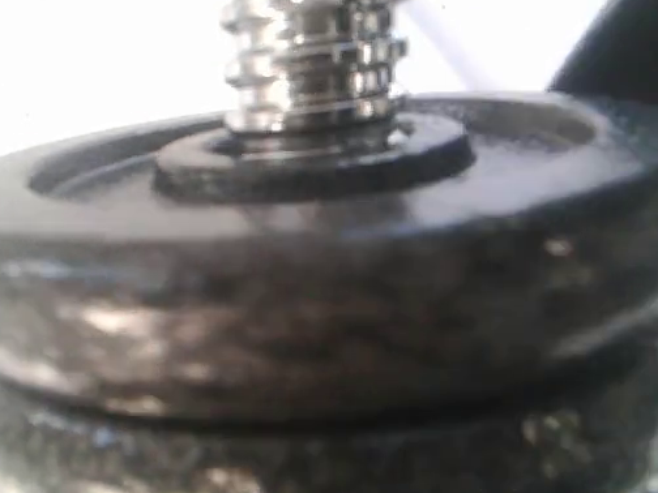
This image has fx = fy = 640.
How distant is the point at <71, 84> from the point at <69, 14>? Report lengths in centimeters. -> 2.8
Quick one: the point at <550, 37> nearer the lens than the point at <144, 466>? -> No.
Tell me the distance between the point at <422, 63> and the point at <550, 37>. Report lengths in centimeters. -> 4.7
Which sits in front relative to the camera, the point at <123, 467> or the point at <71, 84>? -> point at <123, 467>
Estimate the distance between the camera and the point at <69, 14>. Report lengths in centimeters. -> 23.4
